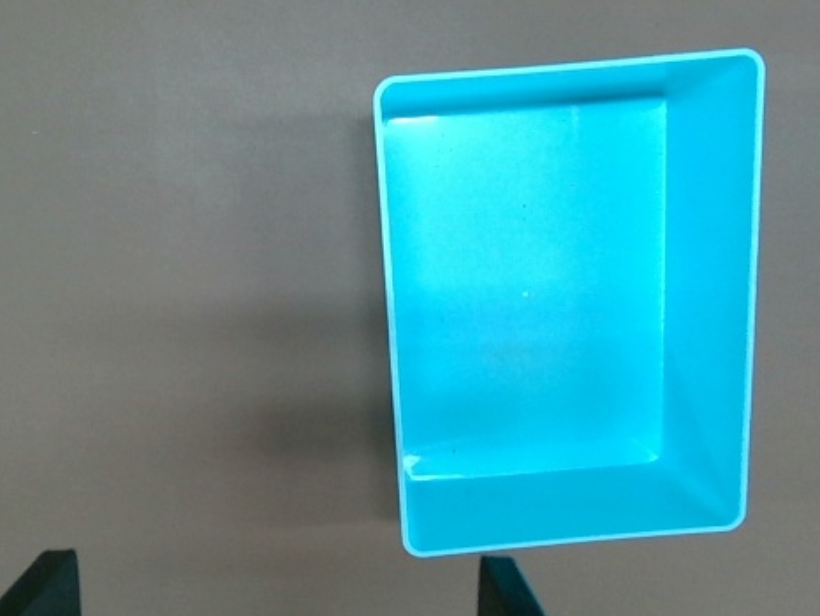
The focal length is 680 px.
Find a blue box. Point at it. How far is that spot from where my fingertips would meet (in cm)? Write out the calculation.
Where the fingertips would meet: at (285, 572), depth ≈ 16.4 cm
Blue box: at (569, 206), depth ≈ 52.8 cm
Ahead = object depth - fingertip depth = 52.8 - 16.4 = 36.4 cm
Right of the fingertips ≈ 19.7 cm
Down from the fingertips ≈ -15.2 cm
Distance = √(ahead² + right² + down²) = √(36.4² + 19.7² + (-15.2)²) = 44.1 cm
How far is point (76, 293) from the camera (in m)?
0.54
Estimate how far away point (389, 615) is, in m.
0.59
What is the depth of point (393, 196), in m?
0.53
